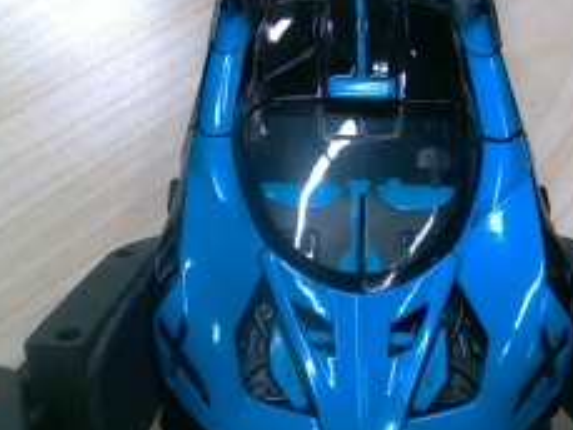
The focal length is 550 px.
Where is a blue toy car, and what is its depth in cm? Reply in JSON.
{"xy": [364, 296], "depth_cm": 7.8}
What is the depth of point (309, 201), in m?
0.084
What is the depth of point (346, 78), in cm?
8.6
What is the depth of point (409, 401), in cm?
7.3
